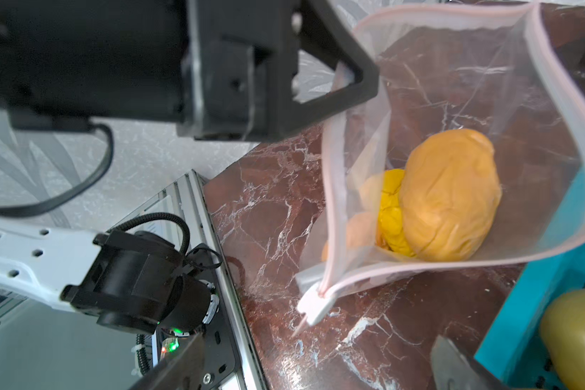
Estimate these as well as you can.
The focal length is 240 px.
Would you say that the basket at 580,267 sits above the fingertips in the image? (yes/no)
Yes.
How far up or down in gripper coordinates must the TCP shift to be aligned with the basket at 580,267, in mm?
52 millimetres down.
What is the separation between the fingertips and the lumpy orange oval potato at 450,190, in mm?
Approximately 120 millimetres.
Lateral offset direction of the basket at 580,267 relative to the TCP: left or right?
Right.
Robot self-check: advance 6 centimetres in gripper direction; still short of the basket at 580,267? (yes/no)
Yes.
